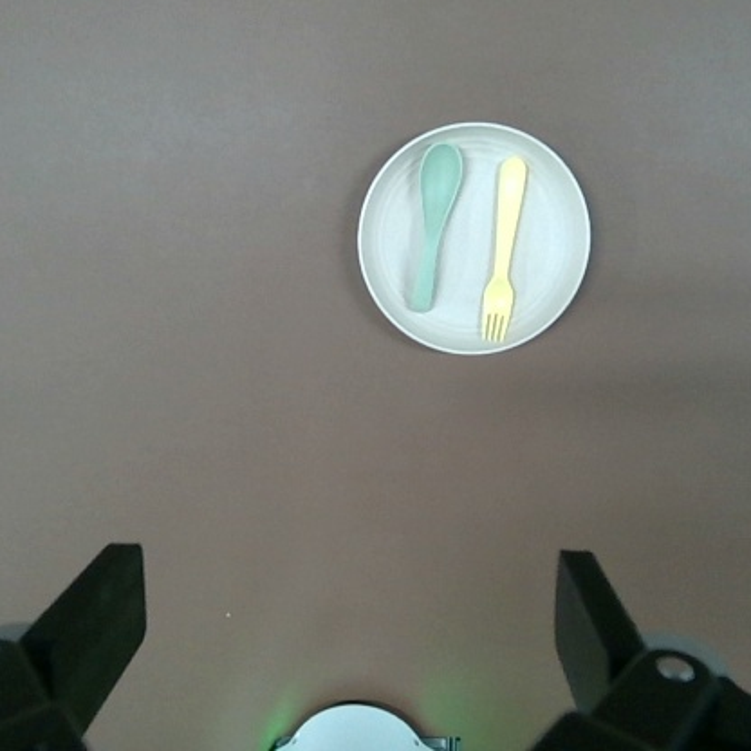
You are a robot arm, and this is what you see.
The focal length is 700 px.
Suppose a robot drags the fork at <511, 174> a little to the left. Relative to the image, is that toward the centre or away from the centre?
Toward the centre.

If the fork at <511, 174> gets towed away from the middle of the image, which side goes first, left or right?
Right.

